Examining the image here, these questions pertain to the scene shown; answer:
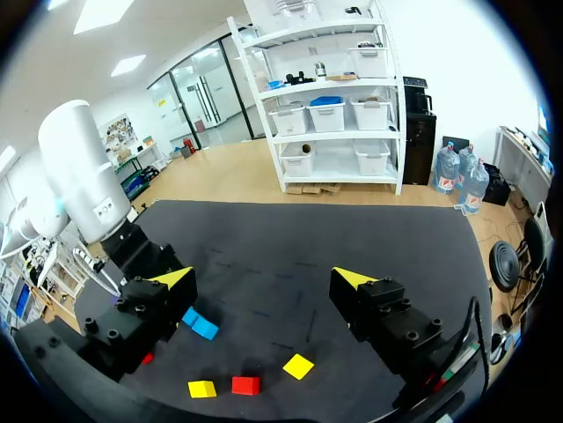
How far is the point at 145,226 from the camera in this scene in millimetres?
630

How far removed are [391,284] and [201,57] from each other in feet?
13.980

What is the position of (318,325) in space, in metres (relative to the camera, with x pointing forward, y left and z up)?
(0.241, -0.076, -0.188)

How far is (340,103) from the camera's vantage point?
1.150 m

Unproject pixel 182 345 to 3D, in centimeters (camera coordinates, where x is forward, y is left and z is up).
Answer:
(25.0, 16.6, -26.5)

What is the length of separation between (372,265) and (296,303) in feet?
0.508

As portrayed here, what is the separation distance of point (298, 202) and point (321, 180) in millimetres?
288

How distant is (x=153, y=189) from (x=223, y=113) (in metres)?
2.123

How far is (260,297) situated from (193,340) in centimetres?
16.1

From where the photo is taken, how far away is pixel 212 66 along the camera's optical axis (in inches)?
109.41

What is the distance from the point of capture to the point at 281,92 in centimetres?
126.6

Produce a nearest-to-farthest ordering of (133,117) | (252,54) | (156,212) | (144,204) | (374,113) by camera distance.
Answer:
(156,212) → (374,113) → (252,54) → (144,204) → (133,117)

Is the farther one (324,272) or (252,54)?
(252,54)

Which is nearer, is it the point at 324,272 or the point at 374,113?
the point at 324,272

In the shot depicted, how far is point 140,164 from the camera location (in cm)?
384.3

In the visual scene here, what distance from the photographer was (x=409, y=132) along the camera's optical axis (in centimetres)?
111.3

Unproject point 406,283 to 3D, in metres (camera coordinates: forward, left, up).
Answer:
(0.237, -0.237, -0.135)

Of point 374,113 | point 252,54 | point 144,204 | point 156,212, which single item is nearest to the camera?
point 156,212

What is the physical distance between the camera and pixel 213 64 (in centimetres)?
274.9

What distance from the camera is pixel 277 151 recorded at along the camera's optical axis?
5.355 ft

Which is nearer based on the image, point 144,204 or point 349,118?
point 349,118

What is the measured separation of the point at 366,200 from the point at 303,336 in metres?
1.433

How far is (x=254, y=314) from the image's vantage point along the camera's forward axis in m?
0.287
